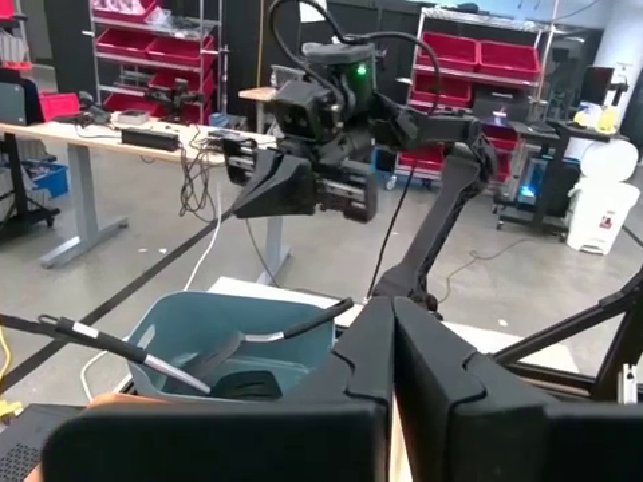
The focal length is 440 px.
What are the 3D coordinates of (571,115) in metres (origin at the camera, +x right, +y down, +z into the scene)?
(2.257, -1.132, 3.750)

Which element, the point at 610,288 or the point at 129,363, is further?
the point at 610,288

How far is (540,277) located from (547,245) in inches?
27.02

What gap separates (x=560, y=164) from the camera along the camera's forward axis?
347.4 centimetres

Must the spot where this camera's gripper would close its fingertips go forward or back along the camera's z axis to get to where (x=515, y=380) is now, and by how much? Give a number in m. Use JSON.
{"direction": "back", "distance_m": 0.046}

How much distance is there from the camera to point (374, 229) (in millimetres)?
3556

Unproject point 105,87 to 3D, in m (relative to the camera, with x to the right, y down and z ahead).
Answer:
(-2.410, -1.718, 5.019)

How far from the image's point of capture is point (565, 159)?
348.8 centimetres

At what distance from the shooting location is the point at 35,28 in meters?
5.122

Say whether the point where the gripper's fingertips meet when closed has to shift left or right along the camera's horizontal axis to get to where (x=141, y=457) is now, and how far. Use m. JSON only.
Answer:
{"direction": "left", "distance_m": 0.033}

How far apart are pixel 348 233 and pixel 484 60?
216.2 cm

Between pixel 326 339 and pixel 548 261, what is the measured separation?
318.9cm

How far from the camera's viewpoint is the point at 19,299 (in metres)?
2.279

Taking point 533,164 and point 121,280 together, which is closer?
point 121,280

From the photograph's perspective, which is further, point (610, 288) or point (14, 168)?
point (610, 288)

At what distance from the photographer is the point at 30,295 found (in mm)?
2324

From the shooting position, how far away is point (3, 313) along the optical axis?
2167mm

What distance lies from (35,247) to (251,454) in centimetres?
323.5

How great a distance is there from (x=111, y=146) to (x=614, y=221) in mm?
3574

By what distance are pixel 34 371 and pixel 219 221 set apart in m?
1.575

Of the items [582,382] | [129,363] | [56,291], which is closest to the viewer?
[129,363]

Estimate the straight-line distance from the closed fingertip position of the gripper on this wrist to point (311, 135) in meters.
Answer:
0.338

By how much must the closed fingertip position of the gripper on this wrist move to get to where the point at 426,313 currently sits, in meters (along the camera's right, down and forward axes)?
(0.004, -0.005, -0.018)

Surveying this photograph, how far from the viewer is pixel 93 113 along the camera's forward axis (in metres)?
2.542

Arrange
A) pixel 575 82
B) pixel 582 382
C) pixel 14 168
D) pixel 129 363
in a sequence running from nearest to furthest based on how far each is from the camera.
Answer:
1. pixel 129 363
2. pixel 582 382
3. pixel 14 168
4. pixel 575 82

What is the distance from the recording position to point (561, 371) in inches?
29.94

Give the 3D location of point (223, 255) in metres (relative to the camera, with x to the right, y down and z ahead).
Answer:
(-0.641, 0.093, 2.909)
